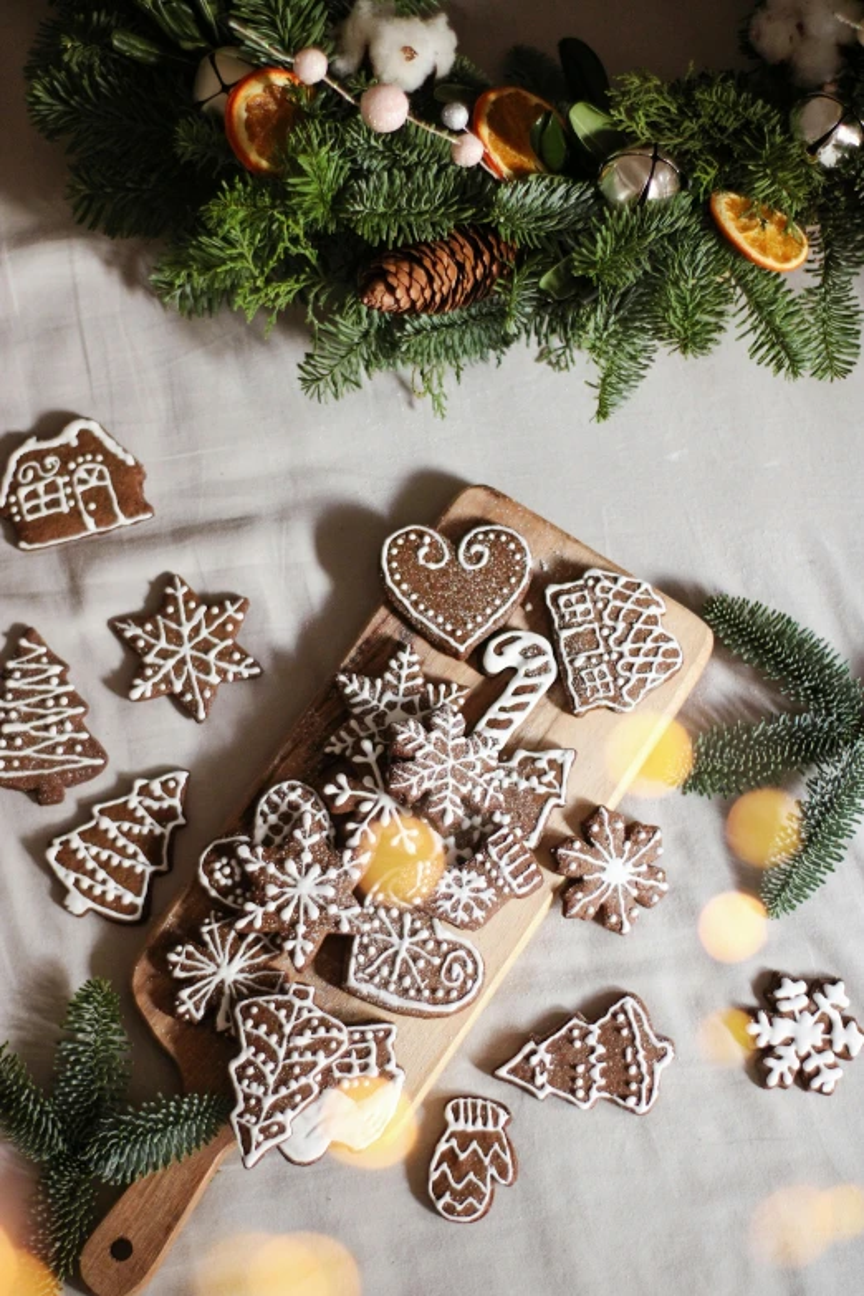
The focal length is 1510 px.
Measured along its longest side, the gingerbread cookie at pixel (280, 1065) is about 8.4 cm.
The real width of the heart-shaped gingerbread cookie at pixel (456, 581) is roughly 6.8 cm.
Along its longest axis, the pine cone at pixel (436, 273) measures 6.8 cm.
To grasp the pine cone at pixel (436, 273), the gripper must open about 3.0 cm.
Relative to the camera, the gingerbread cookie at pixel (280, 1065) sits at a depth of 66.3 cm.
